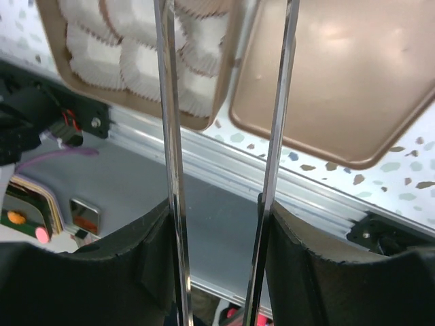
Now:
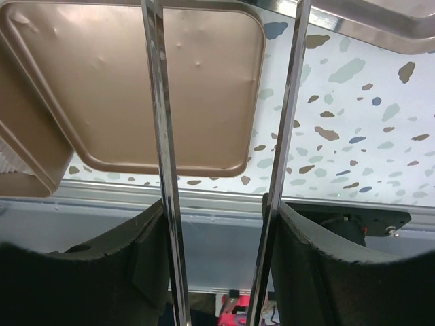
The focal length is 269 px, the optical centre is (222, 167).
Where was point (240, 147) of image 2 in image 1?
[380, 142]
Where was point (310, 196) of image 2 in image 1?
[408, 216]
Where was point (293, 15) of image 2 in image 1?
out of view
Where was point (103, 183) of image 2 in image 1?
[221, 143]
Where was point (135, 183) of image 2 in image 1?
[251, 151]
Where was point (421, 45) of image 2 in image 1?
out of view
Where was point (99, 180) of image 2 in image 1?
[219, 139]
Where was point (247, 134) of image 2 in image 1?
[397, 131]
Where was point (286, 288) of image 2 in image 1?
on the gripper
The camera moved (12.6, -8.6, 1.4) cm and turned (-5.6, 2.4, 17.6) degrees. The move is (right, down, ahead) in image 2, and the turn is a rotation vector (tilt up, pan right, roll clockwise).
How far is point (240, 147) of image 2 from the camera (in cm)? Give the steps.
Match in image 1: (380, 142)
Lens distortion: small
With the camera's turn undone = (380, 142) rotated by (5.6, -2.4, -17.6) degrees = (350, 71)
Parallax in x = 350 - 240 = 110 px
Pixels from centre = 350 - 222 = 128 px
Depth = (focal length · move right - pixels from centre · move ahead) / parallax = (269 · 12.6 - 128 · 1.4) / 110 = (3389.4 - 179.2) / 110 = 3210.2 / 110 = 29.2 cm
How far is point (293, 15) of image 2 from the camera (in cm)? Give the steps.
Match in image 1: out of view, so can't triangulate
Depth ≈ 17.5 cm
